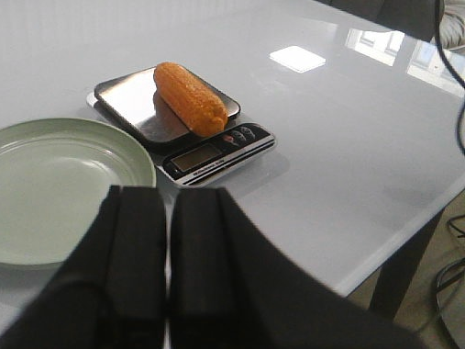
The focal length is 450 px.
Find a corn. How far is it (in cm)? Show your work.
Pixel: (191, 99)
Opposite edges: (175, 112), (204, 84)
Apparent span = √((204 − 175)² + (112 − 84)²) = 40 px
Real span ≈ 4.6 cm
Distance = focal length × real span ÷ apparent span = 450 × 4.6 ÷ 40 = 51.8 cm
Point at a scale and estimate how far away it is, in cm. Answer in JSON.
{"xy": [193, 160], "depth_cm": 47.1}
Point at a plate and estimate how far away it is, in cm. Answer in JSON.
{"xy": [19, 197], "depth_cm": 43.2}
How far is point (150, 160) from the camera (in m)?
0.454
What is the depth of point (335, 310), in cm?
6.4
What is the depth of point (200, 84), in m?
0.503
